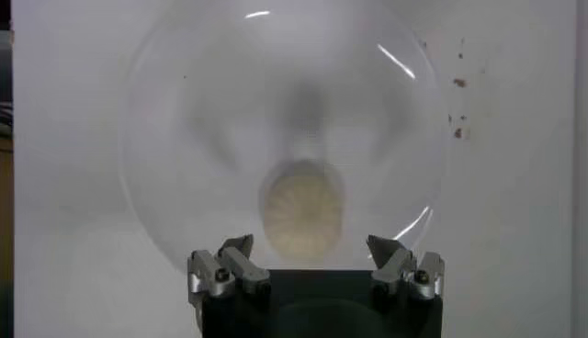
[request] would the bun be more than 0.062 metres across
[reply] yep
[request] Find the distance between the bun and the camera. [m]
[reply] 0.303 metres from the camera.
